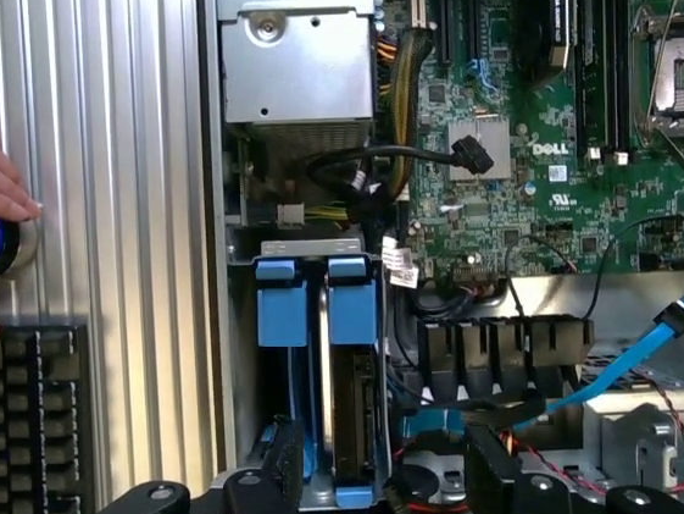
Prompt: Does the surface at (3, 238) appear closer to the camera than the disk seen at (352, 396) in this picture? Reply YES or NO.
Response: NO.

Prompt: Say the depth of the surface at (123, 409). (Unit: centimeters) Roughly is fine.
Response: ~38 cm.

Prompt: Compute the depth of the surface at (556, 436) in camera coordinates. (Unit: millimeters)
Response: ~277 mm.

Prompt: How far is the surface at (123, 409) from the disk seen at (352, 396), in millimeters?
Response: ~241 mm.

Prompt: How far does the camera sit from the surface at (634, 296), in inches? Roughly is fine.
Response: ~14 in.

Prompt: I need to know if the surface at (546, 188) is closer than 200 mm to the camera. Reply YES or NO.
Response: NO.

